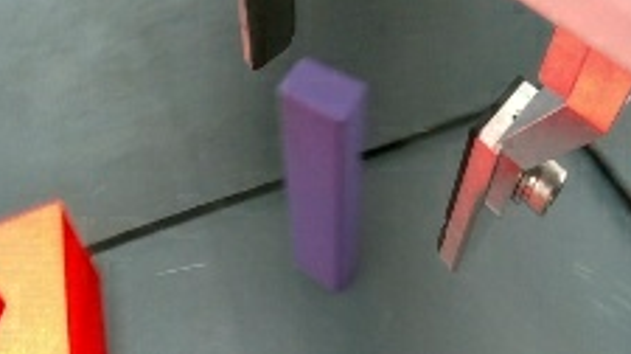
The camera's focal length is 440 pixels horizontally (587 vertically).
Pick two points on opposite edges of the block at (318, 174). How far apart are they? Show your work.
Physical size ≈ 3.6 cm
Opposite edges: (286, 173), (359, 177)
Apparent size = √((359 − 286)² + (177 − 173)²) = 73 px
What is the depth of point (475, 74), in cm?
31.7
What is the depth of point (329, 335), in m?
0.246
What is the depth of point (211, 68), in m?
0.272
